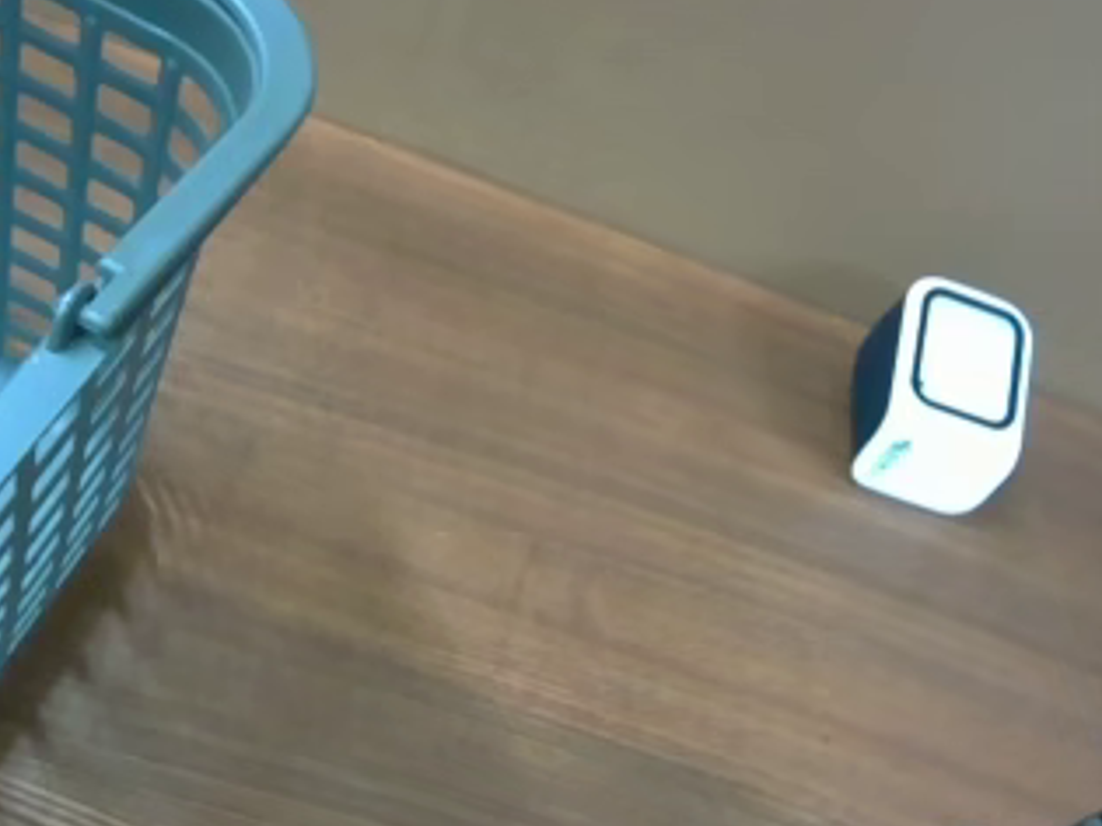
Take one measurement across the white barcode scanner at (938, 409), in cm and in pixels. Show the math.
Actual span ≈ 14.4 cm
Edges: (928, 508), (952, 281)
Span in the image = √((952 - 928)² + (508 - 281)²) = 228 px
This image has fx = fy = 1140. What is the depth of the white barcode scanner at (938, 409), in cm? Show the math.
Distance = focal length · actual span / span in the image = 1140 · 14.4 / 228 = 72.0 cm
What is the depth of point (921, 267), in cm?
77.6
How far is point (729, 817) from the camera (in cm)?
57.5
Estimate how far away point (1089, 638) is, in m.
0.703
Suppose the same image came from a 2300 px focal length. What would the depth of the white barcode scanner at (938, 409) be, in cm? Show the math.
Distance = focal length · actual span / span in the image = 2300 · 14.4 / 228 = 145.3 cm
